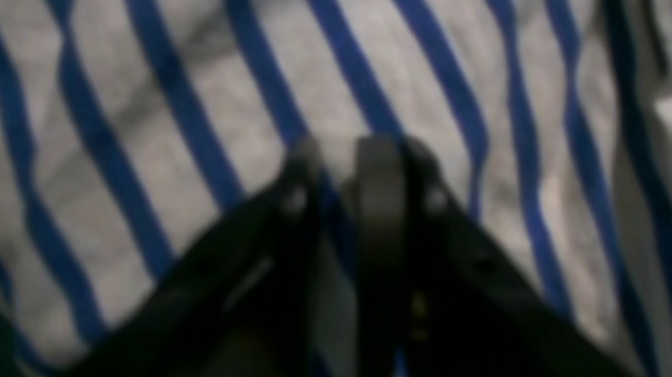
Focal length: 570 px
Question: How far is the T-shirt at pixel 410,53 from me, looking through this camera?
Answer: 13.1 centimetres.

Question: What distance is there between the spot at pixel 286,60 and the spot at pixel 529,162?
Answer: 6.2 centimetres.

Question: the depth at the spot at pixel 245,8?
Answer: 12.9 centimetres.

Question: Determine whether the spot at pixel 384,239 is located at a distance greater than 4 centimetres from the camera. Answer yes or no.
Answer: Yes.

